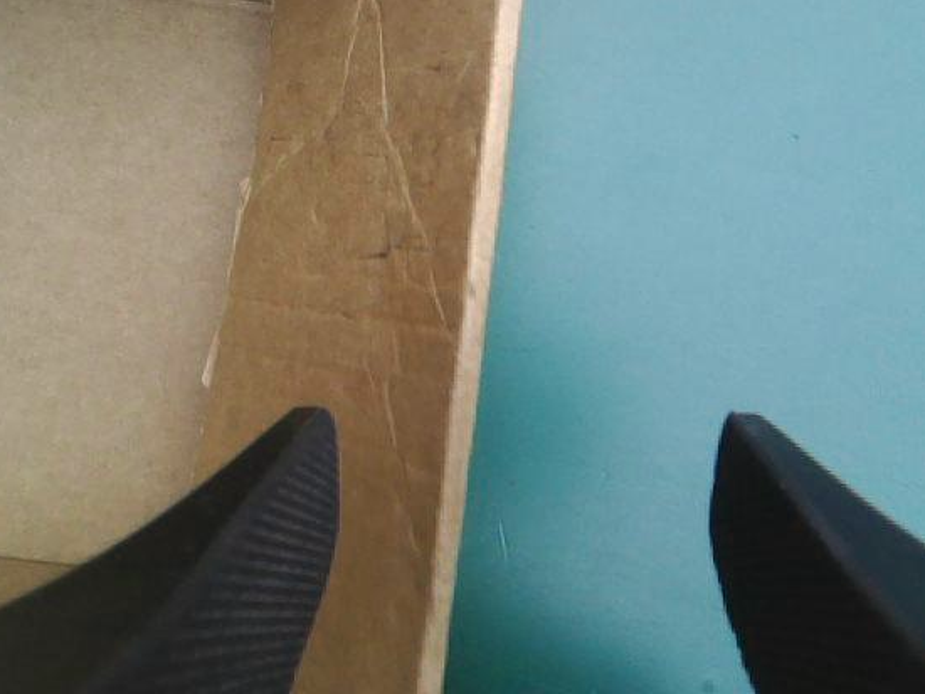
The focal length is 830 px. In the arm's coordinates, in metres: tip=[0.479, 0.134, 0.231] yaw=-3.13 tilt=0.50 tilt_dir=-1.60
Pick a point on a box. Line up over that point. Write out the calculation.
Box: at (150, 345)
Spot straight below the gripper: (507, 416)
Error right in the image ≈ -0.110 m
Error up in the image ≈ 0.019 m
Image right, in the arm's axes = (cos(yaw), sin(yaw)) = (cos(-3.13), sin(-3.13)) = (-1.000, -0.012)
Image up, in the arm's axes = (-sin(yaw), cos(yaw)) = (0.012, -1.000)
Move = error right * image right + error up * image up = -0.110 * (-1.000, -0.012) + 0.019 * (0.012, -1.000) = (0.110, -0.018) m
New position = tip + move = (0.479, 0.134) + (0.110, -0.018) = (0.589, 0.116) m
Length of the move = sqrt(0.110^2 + (-0.018)^2) = 0.111 m
Lined up to begin with (within 0.02 m)? 0.111 >= 0.02, so no
